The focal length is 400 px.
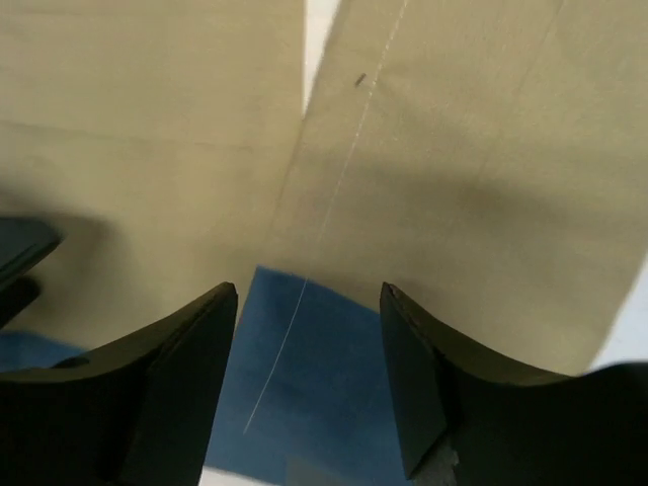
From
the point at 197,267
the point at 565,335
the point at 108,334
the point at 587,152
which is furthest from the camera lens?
the point at 108,334

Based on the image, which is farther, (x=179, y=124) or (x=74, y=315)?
(x=74, y=315)

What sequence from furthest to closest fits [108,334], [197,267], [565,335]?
1. [108,334]
2. [197,267]
3. [565,335]

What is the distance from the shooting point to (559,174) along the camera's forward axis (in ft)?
0.521

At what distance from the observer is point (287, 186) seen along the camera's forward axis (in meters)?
0.181

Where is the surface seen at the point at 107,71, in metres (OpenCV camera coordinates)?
(-0.101, -0.083, 0.182)

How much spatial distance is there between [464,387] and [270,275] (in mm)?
141

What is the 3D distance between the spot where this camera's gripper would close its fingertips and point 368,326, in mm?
54

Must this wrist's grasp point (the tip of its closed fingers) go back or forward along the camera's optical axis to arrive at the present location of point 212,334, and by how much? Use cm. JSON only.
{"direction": "back", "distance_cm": 3.4}

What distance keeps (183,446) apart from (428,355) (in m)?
0.061

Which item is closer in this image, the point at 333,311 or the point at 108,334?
the point at 333,311

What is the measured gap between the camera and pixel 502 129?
0.519 feet

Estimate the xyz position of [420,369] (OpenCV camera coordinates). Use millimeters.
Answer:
(22, 27, 89)

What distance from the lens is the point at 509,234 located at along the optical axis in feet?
0.553

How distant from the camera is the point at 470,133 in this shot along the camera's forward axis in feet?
0.528

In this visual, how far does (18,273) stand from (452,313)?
178mm

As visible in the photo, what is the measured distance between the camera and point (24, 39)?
18.6cm

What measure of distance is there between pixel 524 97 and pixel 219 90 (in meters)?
0.127

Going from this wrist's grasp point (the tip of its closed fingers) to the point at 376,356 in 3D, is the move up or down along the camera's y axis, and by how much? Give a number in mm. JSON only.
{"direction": "down", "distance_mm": 36}

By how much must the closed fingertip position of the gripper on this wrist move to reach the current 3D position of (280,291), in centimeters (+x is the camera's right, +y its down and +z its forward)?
(-1.5, 0.4, 4.6)

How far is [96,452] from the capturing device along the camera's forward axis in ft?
0.202

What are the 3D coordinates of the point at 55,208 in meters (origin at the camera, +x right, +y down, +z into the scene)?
(-0.143, -0.022, 0.208)

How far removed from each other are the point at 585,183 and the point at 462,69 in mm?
68

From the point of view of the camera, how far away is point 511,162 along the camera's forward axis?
0.161 m

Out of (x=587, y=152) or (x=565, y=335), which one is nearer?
(x=587, y=152)

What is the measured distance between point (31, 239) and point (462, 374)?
0.163 meters

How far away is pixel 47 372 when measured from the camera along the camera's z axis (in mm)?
66
